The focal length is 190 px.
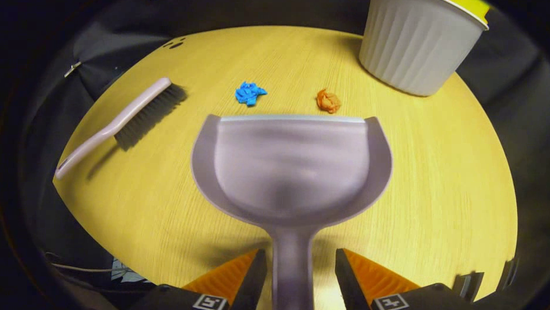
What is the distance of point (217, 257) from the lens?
15.5 centimetres

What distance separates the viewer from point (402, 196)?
0.175 metres

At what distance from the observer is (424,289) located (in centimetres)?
4.8

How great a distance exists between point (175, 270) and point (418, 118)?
415 millimetres

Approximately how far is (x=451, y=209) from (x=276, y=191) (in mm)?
234

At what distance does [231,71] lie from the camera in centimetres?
31.6

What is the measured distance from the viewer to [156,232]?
16.9cm

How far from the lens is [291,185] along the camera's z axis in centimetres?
18.6

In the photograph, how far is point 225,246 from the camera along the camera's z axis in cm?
16.1

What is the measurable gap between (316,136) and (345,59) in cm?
25.8

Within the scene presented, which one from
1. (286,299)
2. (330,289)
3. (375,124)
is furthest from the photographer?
(375,124)

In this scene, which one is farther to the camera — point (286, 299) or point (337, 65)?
point (337, 65)

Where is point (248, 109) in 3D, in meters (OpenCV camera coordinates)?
(-0.038, -0.072, 0.255)

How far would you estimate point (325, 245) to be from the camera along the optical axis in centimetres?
15.7

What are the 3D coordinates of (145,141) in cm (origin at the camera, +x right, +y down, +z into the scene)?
(-20.0, -2.9, 24.0)

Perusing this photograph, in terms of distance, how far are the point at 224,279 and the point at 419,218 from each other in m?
0.212

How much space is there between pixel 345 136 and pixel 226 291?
0.661 ft

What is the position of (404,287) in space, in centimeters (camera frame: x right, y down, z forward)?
(6.9, 8.3, 6.0)

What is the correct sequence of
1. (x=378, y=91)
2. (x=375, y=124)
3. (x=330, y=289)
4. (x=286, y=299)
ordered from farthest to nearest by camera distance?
(x=378, y=91) > (x=375, y=124) > (x=330, y=289) > (x=286, y=299)

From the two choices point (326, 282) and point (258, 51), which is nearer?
point (326, 282)

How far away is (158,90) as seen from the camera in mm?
218

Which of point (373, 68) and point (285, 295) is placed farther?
point (373, 68)

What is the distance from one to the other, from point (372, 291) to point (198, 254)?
0.164m
